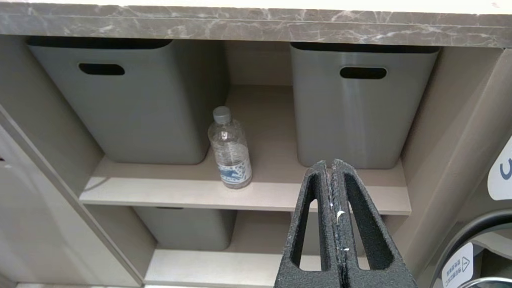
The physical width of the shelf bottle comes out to seventy millimetres.
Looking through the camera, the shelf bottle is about six hundred fifty millimetres away.
